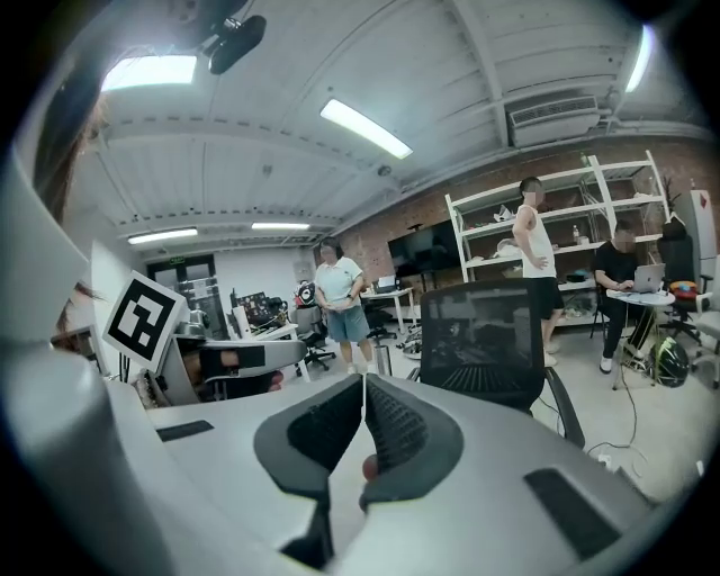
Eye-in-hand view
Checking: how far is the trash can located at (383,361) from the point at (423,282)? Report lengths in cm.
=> approx. 286.0 centimetres
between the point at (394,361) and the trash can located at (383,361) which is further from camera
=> the point at (394,361)
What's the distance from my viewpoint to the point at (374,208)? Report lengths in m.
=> approx. 3.735 metres
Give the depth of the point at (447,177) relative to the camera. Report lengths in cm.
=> approx. 253.1 centimetres
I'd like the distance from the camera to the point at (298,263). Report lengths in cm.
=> approx. 551.1 centimetres
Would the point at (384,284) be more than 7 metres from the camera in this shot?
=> nope
